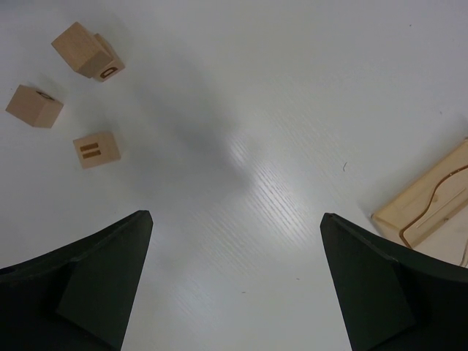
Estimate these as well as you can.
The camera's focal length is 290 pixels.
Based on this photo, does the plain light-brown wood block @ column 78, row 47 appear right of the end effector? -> no
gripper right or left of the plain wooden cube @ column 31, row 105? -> right
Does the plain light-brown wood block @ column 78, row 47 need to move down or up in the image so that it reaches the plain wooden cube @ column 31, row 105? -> down
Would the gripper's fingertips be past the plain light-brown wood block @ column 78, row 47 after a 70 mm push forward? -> no
